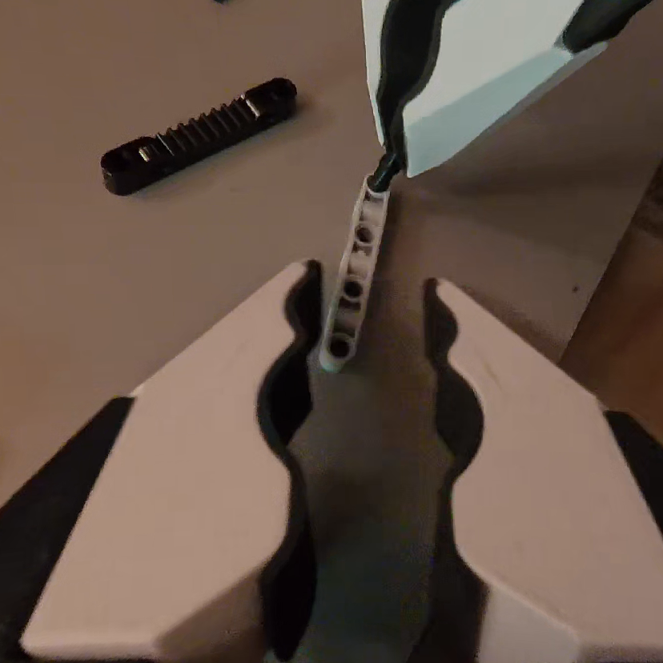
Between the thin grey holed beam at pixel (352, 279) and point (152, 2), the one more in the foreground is the thin grey holed beam at pixel (352, 279).
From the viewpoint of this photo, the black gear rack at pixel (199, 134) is 7 inches away.
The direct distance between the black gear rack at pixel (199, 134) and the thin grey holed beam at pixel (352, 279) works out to 2 inches.
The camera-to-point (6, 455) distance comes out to 5 inches.
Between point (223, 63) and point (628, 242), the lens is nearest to point (223, 63).
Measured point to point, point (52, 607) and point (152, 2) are 7 inches apart.
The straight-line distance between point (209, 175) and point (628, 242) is 7 inches.
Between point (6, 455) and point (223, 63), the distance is 5 inches.
